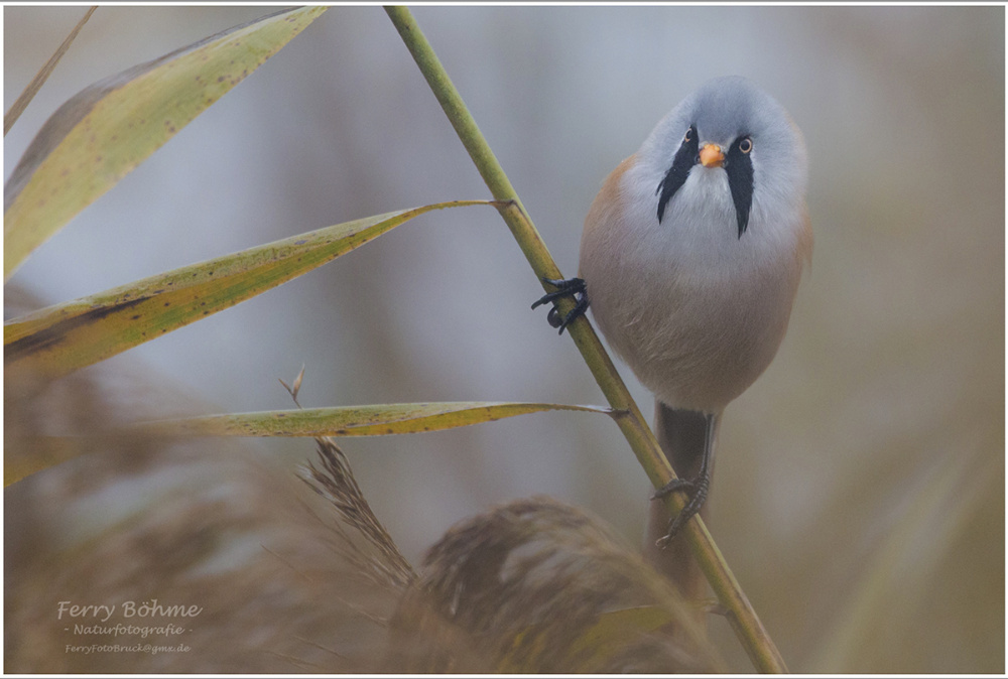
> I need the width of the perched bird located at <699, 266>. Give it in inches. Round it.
Approx. 2in
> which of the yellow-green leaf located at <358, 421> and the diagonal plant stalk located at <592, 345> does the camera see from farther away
The diagonal plant stalk
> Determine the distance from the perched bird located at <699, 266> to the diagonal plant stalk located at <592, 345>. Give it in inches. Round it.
Approx. 1in
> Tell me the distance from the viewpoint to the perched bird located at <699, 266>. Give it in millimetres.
Approx. 205mm
